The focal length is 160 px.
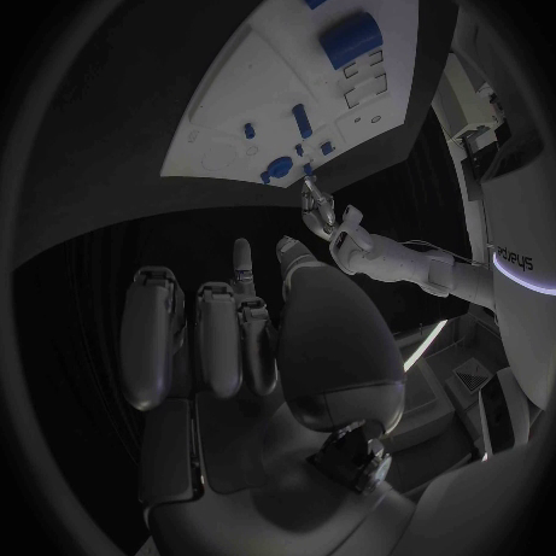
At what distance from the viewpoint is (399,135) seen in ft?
1.01

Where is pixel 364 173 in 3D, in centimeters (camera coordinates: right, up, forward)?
(36.5, 35.3, 57.4)

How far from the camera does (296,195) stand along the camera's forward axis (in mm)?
611

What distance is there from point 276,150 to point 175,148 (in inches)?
7.16

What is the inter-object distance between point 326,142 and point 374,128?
0.12 meters

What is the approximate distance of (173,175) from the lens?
0.22 metres

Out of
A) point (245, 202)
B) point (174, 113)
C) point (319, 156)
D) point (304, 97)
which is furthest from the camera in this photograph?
point (245, 202)

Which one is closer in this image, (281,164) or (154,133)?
(154,133)

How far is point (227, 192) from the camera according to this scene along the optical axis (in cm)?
37.7

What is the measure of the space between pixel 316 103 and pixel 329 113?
0.05 meters

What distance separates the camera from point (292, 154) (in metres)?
0.31

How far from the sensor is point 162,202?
0.912 ft

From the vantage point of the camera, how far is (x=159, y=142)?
153 mm

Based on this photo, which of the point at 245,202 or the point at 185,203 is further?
the point at 245,202

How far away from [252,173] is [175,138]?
0.20m

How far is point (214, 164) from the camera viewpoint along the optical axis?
9.78 inches

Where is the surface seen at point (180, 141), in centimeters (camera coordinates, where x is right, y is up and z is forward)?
(-13.1, 14.7, 16.6)
